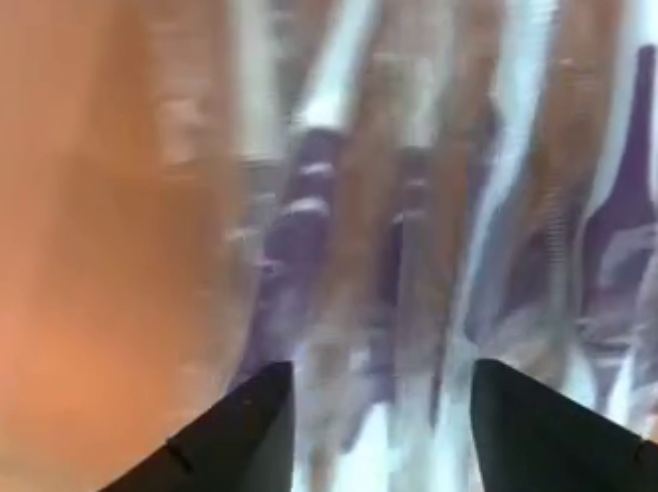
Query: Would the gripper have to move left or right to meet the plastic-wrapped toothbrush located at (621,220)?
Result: right
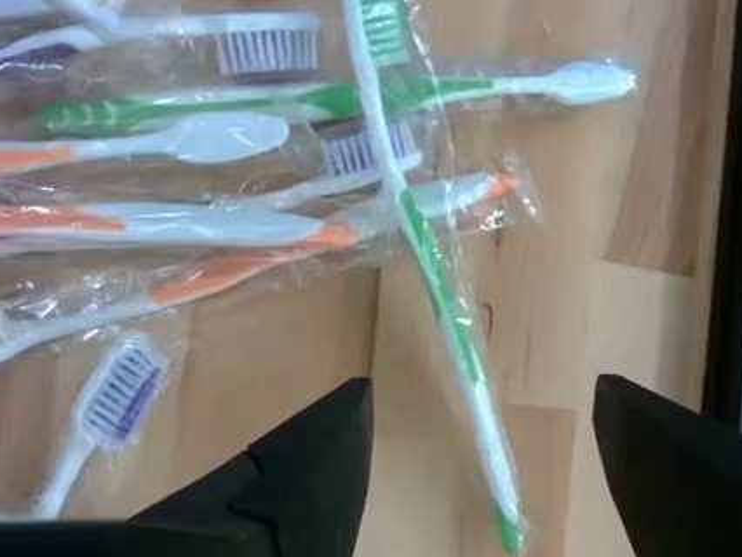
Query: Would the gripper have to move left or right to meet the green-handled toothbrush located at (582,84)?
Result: right
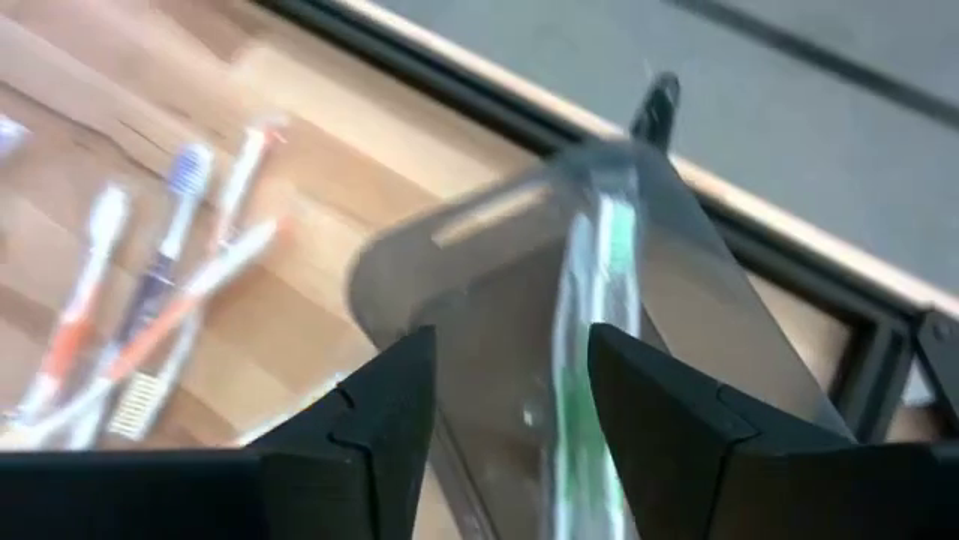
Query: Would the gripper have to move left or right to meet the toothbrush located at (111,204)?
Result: left
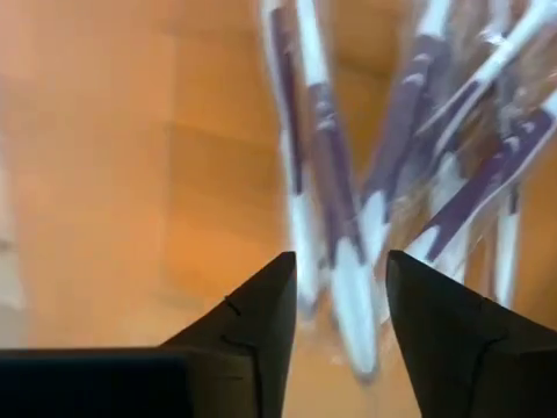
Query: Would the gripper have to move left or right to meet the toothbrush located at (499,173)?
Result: right
